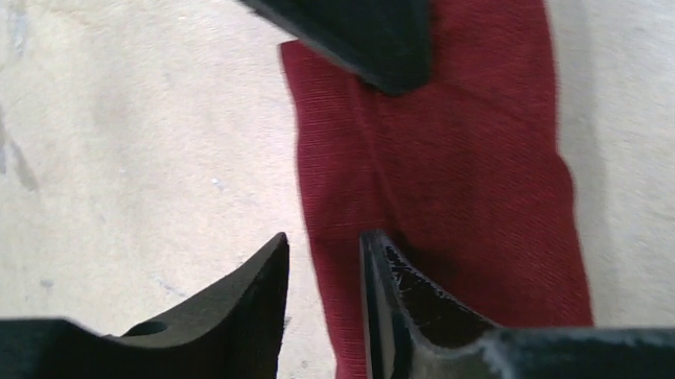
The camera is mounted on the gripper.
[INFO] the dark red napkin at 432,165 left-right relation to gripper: right
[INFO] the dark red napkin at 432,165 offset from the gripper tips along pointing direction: 1.3 cm
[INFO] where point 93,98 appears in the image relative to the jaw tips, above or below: above
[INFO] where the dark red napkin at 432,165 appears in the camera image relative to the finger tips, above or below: above
